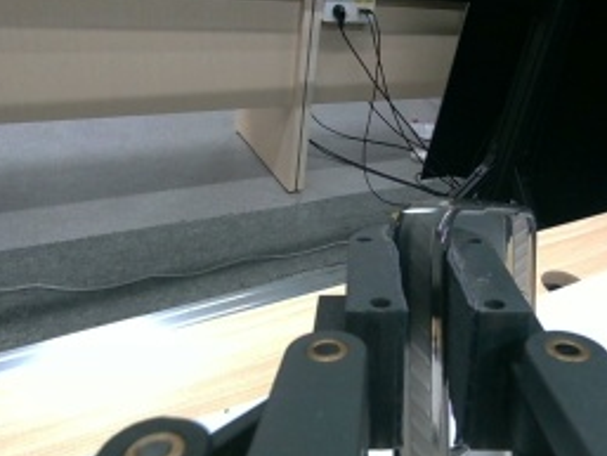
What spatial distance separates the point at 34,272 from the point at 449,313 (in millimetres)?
1524

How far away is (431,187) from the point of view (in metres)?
1.903

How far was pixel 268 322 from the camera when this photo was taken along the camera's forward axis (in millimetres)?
416

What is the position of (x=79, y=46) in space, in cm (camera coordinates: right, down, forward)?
(-55.3, -45.4, 136.6)

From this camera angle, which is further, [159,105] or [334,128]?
[334,128]

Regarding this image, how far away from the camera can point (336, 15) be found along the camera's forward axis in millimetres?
1492

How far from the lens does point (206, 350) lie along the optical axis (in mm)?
388

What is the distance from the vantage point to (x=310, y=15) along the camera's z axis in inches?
58.49

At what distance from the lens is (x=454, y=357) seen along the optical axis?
3.38 inches

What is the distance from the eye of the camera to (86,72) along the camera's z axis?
140.9 centimetres

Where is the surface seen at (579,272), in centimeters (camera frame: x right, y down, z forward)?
(28.8, 4.7, 50.0)

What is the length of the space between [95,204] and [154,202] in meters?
0.173

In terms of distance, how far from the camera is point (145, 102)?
4.943 feet

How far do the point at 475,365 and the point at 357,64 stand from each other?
5.468ft

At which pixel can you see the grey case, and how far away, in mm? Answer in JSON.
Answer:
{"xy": [416, 424], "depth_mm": 93}

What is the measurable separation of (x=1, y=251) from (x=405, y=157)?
1.450 meters

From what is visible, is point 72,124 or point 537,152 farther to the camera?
point 72,124
